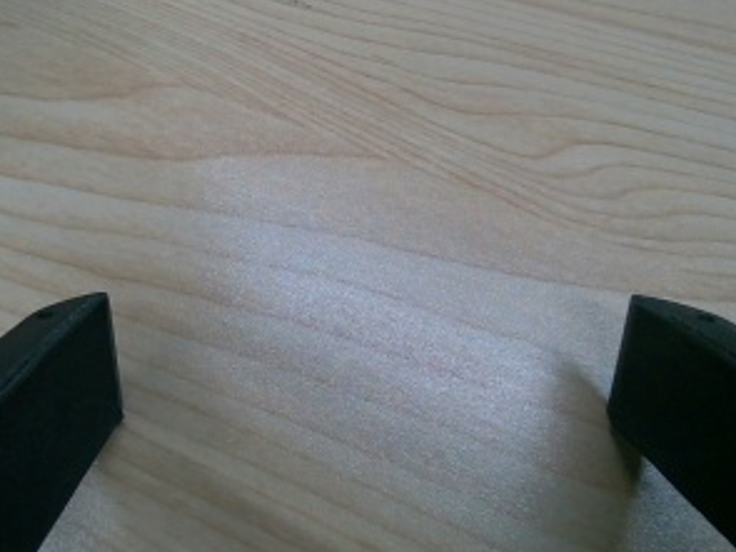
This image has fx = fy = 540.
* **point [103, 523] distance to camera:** 8.5 centimeters
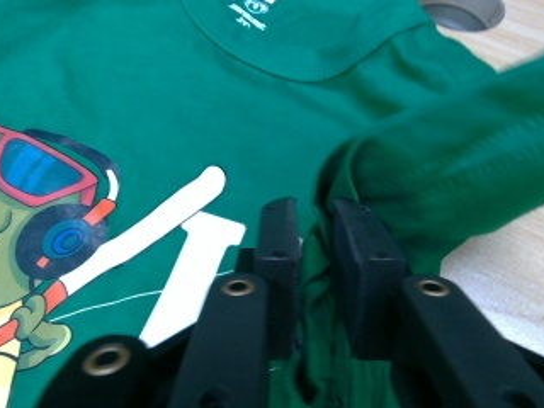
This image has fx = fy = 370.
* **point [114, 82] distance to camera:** 17.0 centimeters
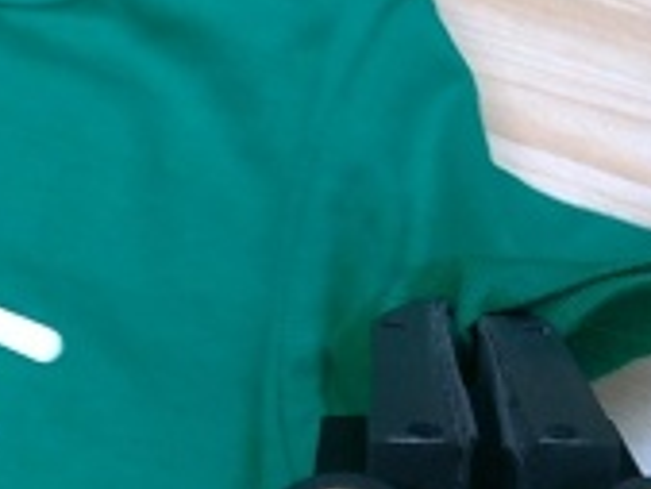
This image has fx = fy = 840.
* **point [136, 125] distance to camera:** 17.9 centimeters
